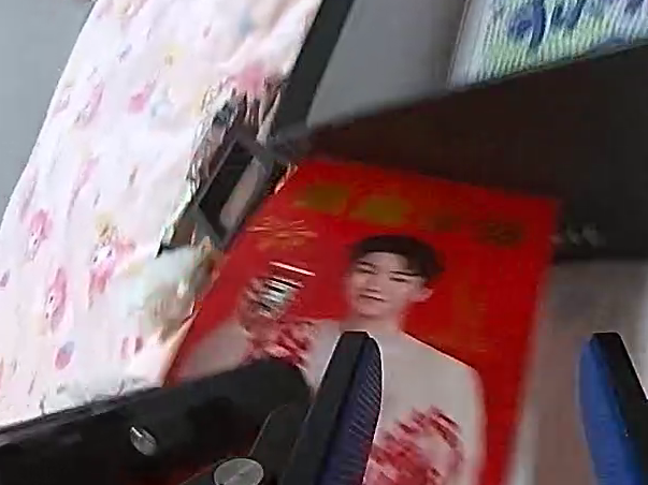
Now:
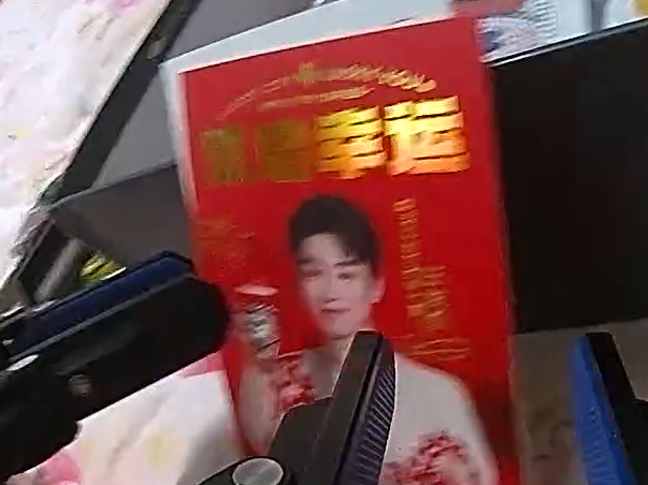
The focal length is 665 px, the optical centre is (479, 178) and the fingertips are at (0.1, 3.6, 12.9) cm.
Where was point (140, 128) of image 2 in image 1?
[348, 53]
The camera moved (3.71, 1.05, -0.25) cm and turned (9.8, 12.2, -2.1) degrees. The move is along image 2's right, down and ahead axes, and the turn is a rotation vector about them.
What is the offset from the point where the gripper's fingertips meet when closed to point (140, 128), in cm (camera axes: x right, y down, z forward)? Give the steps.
In image 1: (348, 53)
Lens distortion: too large to triangulate
Depth ≈ 25.8 cm
Right of the camera ≈ -14.5 cm
Down from the camera ≈ -2.2 cm
Offset = (right, down, depth) − fingertips = (-14.5, -2.2, 25.8) − (0.1, 3.6, 12.9) = (-14.6, -5.8, 12.9) cm
Between the fingers? no
